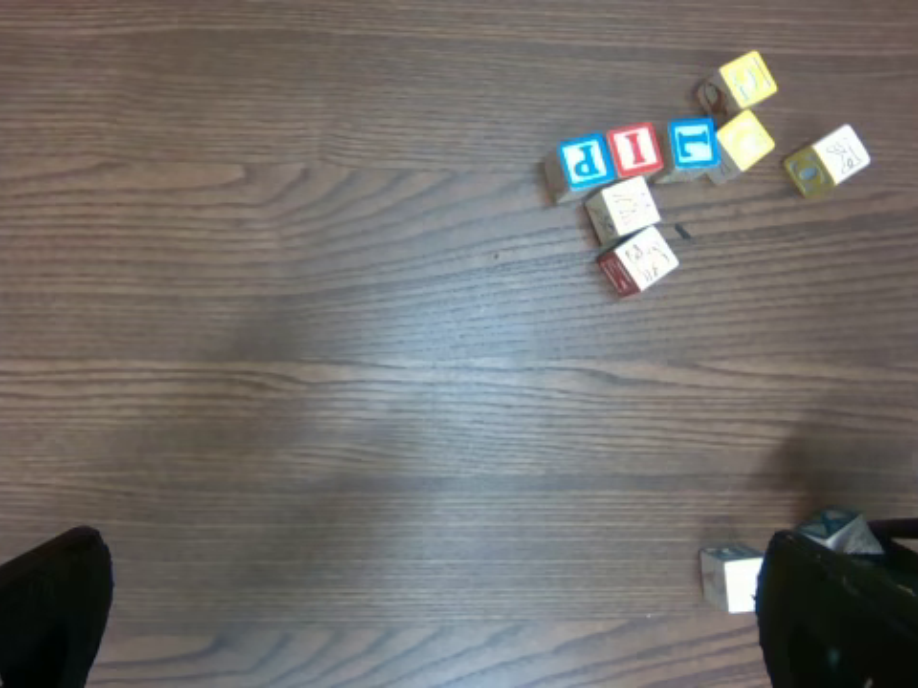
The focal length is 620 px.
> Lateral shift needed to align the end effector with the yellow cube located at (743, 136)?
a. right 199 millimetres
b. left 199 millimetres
a
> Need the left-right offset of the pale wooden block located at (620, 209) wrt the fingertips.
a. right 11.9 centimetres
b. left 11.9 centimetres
a
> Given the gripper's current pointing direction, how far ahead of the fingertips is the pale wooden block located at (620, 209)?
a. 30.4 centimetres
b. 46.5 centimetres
a
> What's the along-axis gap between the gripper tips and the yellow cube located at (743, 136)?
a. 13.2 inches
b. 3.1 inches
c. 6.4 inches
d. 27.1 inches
a
